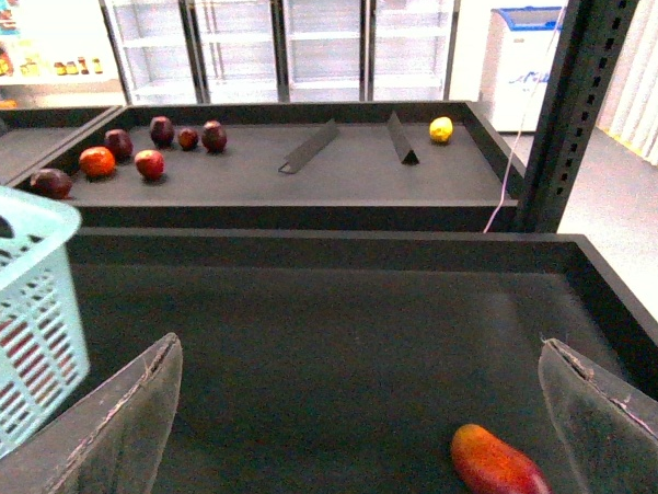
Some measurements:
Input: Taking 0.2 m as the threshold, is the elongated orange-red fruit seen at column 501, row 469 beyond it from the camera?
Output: yes
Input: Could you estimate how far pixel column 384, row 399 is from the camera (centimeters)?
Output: 57 cm
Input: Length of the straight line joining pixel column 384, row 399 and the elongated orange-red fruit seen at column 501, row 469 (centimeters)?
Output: 17 cm
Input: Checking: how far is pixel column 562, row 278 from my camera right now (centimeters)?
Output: 77 cm
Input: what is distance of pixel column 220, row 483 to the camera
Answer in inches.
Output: 19 in
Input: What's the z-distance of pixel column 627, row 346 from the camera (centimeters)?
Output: 60 cm
